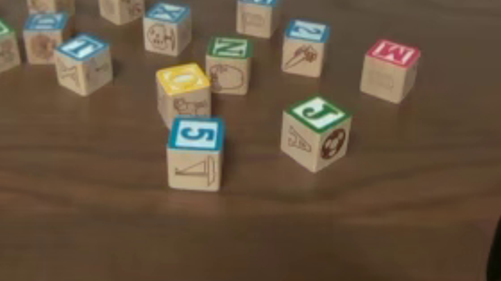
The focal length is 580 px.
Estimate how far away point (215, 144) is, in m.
0.327
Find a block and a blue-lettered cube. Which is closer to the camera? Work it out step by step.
Block: at (315, 124), depth ≈ 34.1 cm
Blue-lettered cube: at (167, 29), depth ≈ 45.6 cm
Compare the depths: 34.1 < 45.6
Closer to the camera: block
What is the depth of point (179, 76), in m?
0.387
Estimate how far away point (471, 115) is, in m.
0.394
